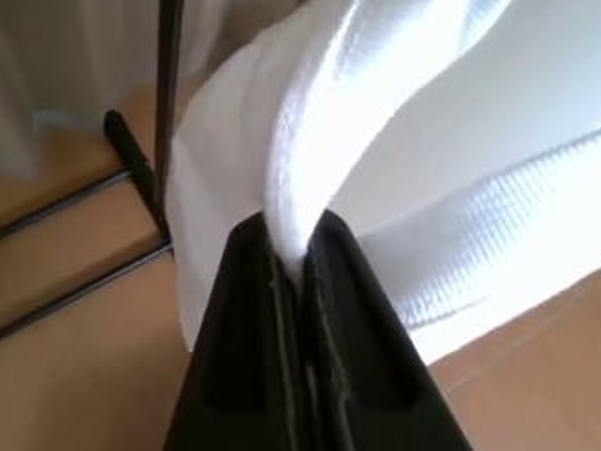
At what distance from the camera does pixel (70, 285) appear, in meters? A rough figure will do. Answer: 1.08 meters
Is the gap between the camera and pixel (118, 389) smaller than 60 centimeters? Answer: no
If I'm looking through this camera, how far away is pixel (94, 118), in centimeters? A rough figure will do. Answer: 114 centimeters
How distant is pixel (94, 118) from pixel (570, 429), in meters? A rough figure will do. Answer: 1.15 meters
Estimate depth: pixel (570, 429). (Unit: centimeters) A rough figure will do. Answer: 126 centimeters
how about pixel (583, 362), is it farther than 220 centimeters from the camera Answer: no
